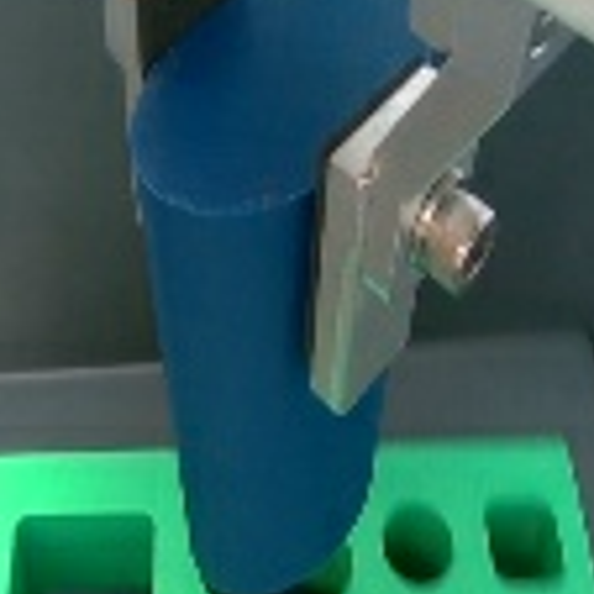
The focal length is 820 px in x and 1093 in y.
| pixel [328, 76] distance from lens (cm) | 14.1 |
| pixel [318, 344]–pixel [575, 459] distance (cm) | 27.9 |
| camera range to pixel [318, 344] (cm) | 13.9 |
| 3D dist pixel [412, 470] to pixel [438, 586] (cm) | 3.7 |
